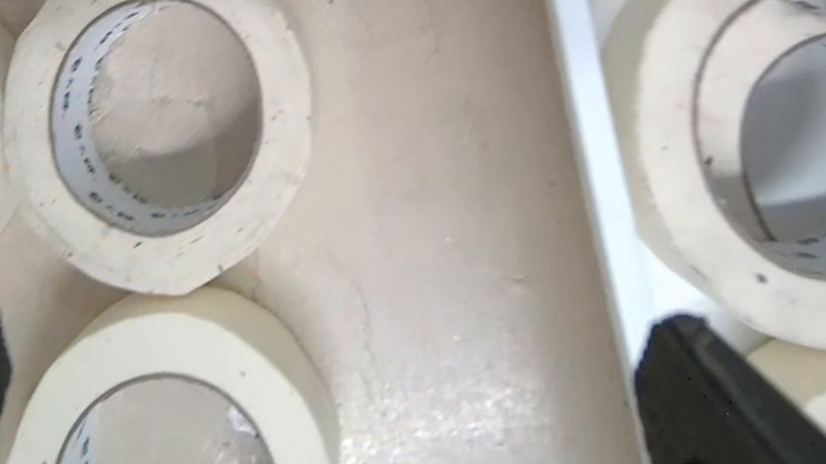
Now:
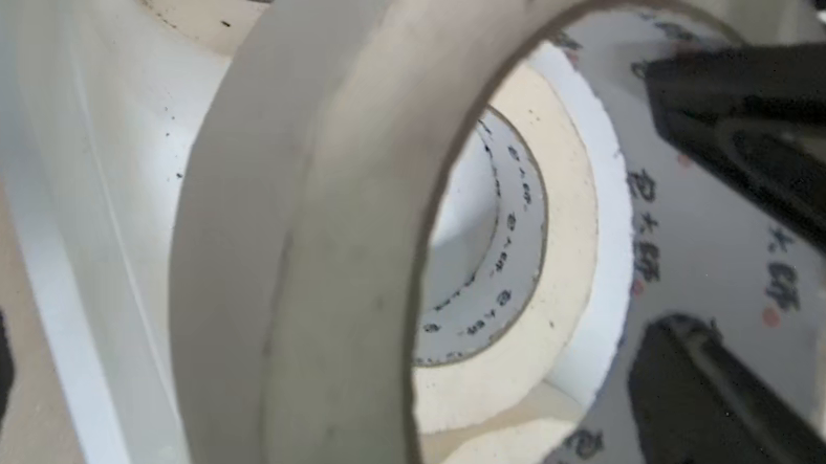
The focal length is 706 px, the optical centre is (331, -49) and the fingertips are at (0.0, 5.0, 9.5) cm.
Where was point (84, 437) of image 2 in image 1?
[604, 211]
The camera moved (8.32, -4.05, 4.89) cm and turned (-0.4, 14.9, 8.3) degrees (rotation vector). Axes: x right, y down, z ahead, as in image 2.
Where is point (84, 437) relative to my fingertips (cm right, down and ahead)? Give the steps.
In image 1: (604, 211)
Lens distortion: small
Corrected for the turn = (604, 211) rotated by (0.4, -14.9, -8.3) degrees = (440, 162)
Shift in x = 440 - 84 = 356 px
Pixels from centre = 440 - 331 = 109 px
Depth = (focal length * move right - pixels from centre * move ahead) / shift = (706 * 8.32 - 109 * 4.89) / 356 = (5873.92 - 533.01) / 356 = 5340.91 / 356 = 15.0 cm
Right of the camera: about -5.2 cm
Down from the camera: about 9.7 cm
Offset = (right, down, depth) - fingertips = (-5.2, 9.7, 15.0) - (0.0, 5.0, 9.5) = (-5.2, 4.7, 5.5) cm
If I closed now, would that point be between the fingertips? no
